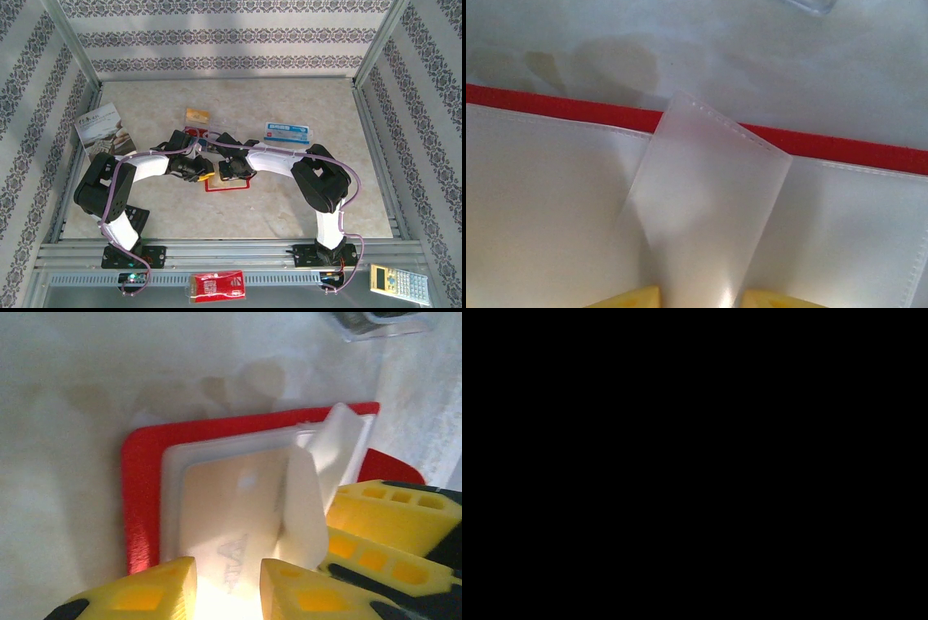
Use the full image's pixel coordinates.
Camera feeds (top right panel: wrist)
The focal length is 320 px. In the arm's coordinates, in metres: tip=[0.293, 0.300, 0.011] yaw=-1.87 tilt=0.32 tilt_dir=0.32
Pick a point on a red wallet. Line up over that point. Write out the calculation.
Red wallet: at (528, 100)
Where the gripper would land: (709, 301)
Offset right in the picture ≈ -0.052 m
Offset up in the picture ≈ 0.058 m
Picture right, in the arm's axes = (cos(yaw), sin(yaw)) = (cos(-1.87), sin(-1.87)) = (-0.295, -0.956)
Picture up, in the arm's axes = (-sin(yaw), cos(yaw)) = (0.956, -0.295)
Move = offset right * picture right + offset up * picture up = -0.052 * (-0.295, -0.956) + 0.058 * (0.956, -0.295) = (0.071, 0.033) m
New position = tip + move = (0.293, 0.300) + (0.071, 0.033) = (0.364, 0.333) m
Distance to move = sqrt(0.071^2 + 0.033^2) = 0.078 m
Lined up before moving (within 0.02 m)? 0.078 >= 0.02, so no
